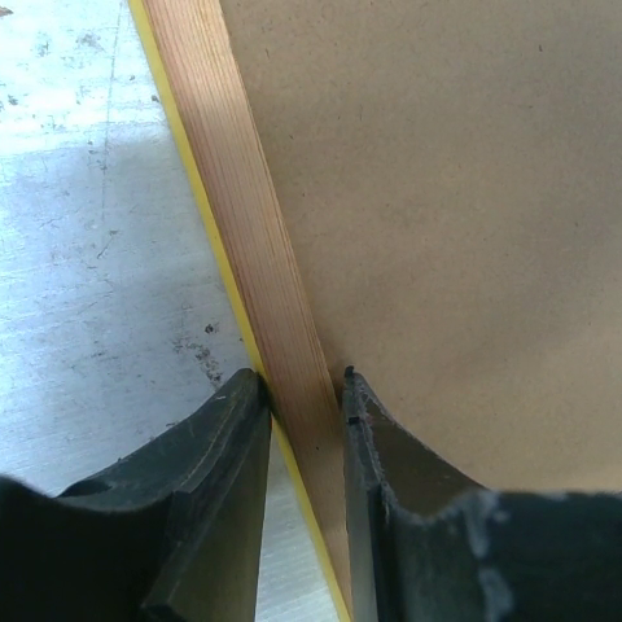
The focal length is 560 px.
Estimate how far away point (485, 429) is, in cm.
17.5
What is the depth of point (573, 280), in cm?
17.1
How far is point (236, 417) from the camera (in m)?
0.106
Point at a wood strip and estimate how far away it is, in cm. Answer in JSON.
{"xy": [266, 288], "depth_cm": 13.5}
